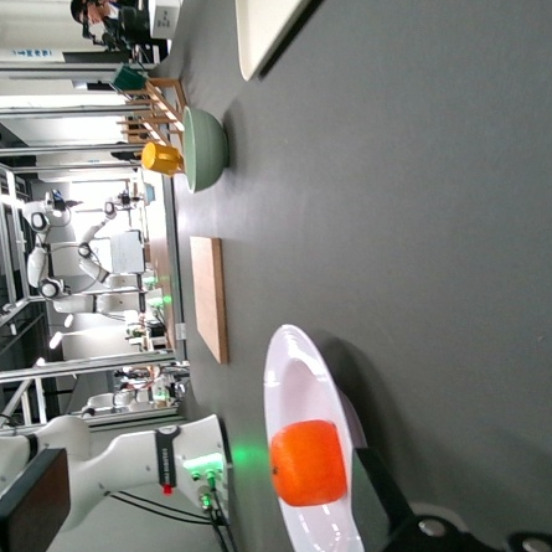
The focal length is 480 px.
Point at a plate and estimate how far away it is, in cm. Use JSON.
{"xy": [300, 392], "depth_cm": 45.4}
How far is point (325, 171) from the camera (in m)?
0.386
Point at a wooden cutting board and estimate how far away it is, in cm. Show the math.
Pixel: (207, 248)
Edges: (205, 237), (212, 354)
Size in pixels = √((212 − 205)² + (354 − 237)²) = 117 px
True size ≈ 23.5 cm
Distance = focal length × true size / size in pixels = 480 × 23.5 / 117 = 96.4 cm
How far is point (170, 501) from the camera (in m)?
1.092
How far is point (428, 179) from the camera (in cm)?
25.5
